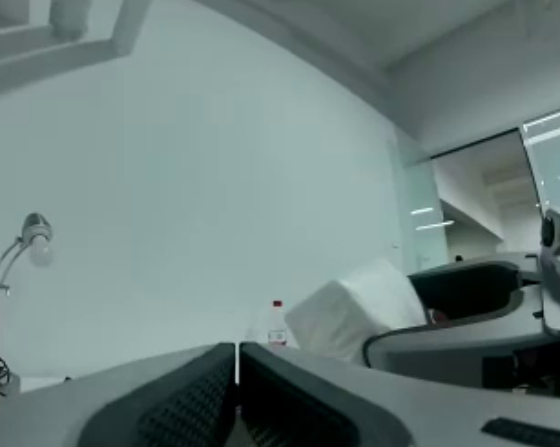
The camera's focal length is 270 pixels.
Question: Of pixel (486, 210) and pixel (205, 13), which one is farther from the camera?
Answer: pixel (486, 210)

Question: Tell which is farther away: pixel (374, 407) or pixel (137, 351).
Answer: pixel (137, 351)

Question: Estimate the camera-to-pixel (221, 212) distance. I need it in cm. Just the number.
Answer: 99.9

